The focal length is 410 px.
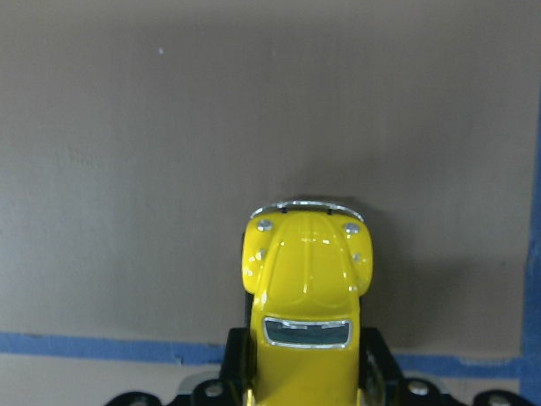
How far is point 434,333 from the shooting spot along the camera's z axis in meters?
0.167

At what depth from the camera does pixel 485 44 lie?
156 mm

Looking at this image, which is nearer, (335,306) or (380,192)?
(335,306)

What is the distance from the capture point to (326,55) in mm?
160

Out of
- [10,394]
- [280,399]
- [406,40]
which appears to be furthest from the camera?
[10,394]

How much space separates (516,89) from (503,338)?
0.100 m

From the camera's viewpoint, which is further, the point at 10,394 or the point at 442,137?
the point at 10,394

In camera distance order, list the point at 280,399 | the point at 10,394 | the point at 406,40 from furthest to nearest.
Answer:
1. the point at 10,394
2. the point at 406,40
3. the point at 280,399

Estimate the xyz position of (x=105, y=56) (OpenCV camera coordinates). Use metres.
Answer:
(-0.067, -0.060, 0.167)

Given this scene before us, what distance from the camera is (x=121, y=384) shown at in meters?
0.178

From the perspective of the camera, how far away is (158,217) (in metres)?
0.171

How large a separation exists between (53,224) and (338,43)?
0.460 feet

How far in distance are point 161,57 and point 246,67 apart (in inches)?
1.37

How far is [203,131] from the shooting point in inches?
6.53

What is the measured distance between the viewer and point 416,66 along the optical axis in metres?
0.158

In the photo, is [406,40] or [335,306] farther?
[406,40]

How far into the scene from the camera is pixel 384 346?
139 mm

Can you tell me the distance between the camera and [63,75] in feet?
0.553

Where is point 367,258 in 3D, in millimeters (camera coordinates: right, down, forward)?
(35, 20, 145)

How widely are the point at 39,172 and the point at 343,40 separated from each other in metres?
0.137

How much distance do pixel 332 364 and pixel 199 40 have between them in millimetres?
131

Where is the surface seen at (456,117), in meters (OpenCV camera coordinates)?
(0.073, -0.033, 0.159)
